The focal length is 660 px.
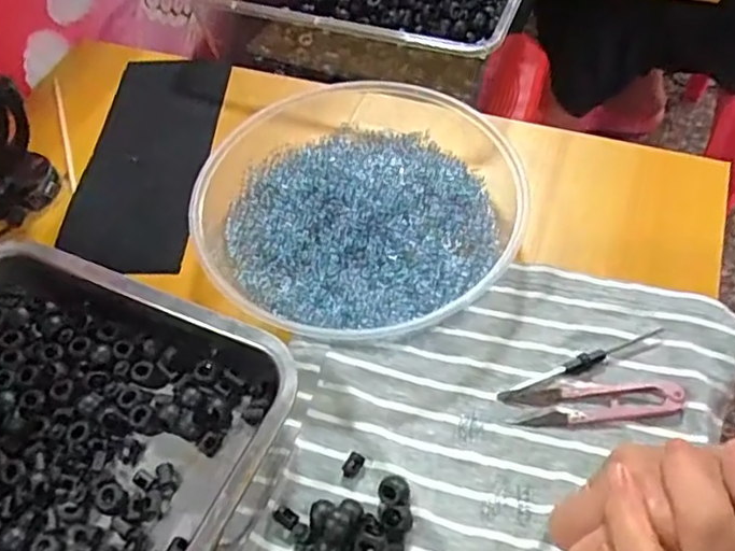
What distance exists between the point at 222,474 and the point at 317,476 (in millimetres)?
55

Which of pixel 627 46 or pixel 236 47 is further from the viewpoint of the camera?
pixel 627 46

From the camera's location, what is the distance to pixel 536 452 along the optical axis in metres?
0.387

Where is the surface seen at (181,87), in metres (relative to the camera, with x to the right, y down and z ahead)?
(-0.171, -0.173, 0.609)

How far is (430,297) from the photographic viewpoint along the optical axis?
43.4 cm

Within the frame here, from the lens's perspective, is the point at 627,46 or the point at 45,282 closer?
the point at 45,282

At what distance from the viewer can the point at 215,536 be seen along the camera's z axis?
1.101ft

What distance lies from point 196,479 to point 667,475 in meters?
0.252

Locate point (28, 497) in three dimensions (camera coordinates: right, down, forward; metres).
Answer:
(-0.194, 0.127, 0.378)

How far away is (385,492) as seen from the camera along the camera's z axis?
1.199 ft

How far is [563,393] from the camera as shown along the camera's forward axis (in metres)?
0.404

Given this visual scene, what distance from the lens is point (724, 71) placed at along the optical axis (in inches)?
33.33

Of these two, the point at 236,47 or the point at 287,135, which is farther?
the point at 236,47

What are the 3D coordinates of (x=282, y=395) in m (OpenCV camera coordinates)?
(-0.048, 0.068, 0.376)

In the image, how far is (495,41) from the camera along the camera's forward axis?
0.506m

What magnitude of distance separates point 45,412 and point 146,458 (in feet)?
0.238

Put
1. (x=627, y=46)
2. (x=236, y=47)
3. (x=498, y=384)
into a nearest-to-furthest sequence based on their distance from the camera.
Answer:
1. (x=498, y=384)
2. (x=236, y=47)
3. (x=627, y=46)

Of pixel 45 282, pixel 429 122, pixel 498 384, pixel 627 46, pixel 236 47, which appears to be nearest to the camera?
pixel 498 384

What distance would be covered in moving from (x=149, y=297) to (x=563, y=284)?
0.894 ft

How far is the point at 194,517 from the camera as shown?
1.220 feet

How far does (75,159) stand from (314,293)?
0.859ft

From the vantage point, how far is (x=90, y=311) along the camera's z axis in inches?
17.34

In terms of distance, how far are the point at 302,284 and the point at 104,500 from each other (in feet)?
0.574
